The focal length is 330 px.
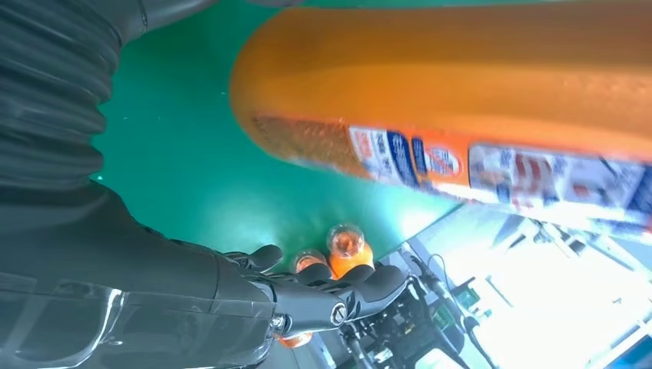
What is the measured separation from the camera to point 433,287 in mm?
1670

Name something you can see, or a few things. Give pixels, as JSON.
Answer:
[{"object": "bottle", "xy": [461, 101]}]

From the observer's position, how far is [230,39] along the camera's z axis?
9.87 inches
